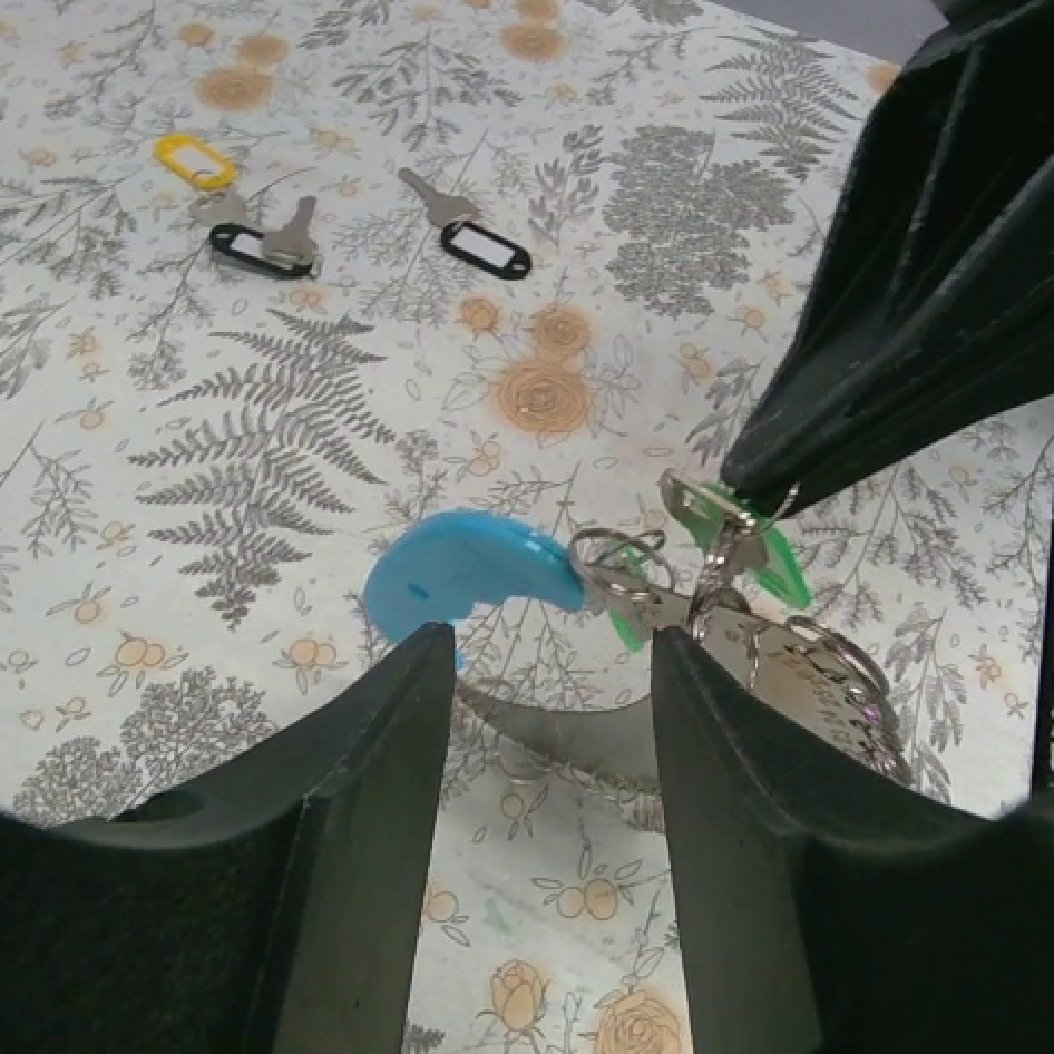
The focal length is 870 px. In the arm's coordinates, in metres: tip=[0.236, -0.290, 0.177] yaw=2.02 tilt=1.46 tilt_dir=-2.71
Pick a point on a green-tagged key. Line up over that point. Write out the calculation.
Green-tagged key: pixel (700, 506)
Going straight down, the gripper lands at: (492, 857)
Gap right in the image ≈ 0.027 m
Gap up in the image ≈ 0.025 m
Image right, in the arm's axes = (cos(yaw), sin(yaw)) = (cos(2.02), sin(2.02)) = (-0.434, 0.901)
Image up, in the arm's axes = (-sin(yaw), cos(yaw)) = (-0.901, -0.434)
Move = gap right × image right + gap up × image up = 0.027 × (-0.434, 0.901) + 0.025 × (-0.901, -0.434) = (-0.034, 0.013) m
Target = tip + move = (0.236, -0.290) + (-0.034, 0.013) = (0.202, -0.277) m
Distance to move = √((-0.034)² + 0.013²) = 0.036 m
Lined up already (within 0.02 m)? 0.036 ≥ 0.02, so no
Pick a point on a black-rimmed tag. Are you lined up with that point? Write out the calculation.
Black-rimmed tag: pixel (466, 239)
Going straight down, the gripper lands at: (492, 857)
Gap right in the image ≈ -0.027 m
Gap up in the image ≈ 0.288 m
Image right, in the arm's axes = (cos(yaw), sin(yaw)) = (cos(2.02), sin(2.02)) = (-0.434, 0.901)
Image up, in the arm's axes = (-sin(yaw), cos(yaw)) = (-0.901, -0.434)
Move = gap right × image right + gap up × image up = -0.027 × (-0.434, 0.901) + 0.288 × (-0.901, -0.434) = (-0.248, -0.149) m
Target = tip + move = (0.236, -0.290) + (-0.248, -0.149) = (-0.012, -0.439) m
Distance to move = √((-0.248)² + (-0.149)²) = 0.289 m
Lined up (within 0.02 m)? 0.289 ≥ 0.02, so no
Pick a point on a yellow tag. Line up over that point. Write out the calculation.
Yellow tag: pixel (199, 163)
Going straight down, the gripper lands at: (492, 857)
Gap right in the image ≈ -0.163 m
Gap up in the image ≈ 0.326 m
Image right, in the arm's axes = (cos(yaw), sin(yaw)) = (cos(2.02), sin(2.02)) = (-0.434, 0.901)
Image up, in the arm's axes = (-sin(yaw), cos(yaw)) = (-0.901, -0.434)
Move = gap right × image right + gap up × image up = -0.163 × (-0.434, 0.901) + 0.326 × (-0.901, -0.434) = (-0.223, -0.288) m
Target = tip + move = (0.236, -0.290) + (-0.223, -0.288) = (0.013, -0.578) m
Distance to move = √((-0.223)² + (-0.288)²) = 0.364 m
Lined up already (within 0.02 m)? 0.364 ≥ 0.02, so no
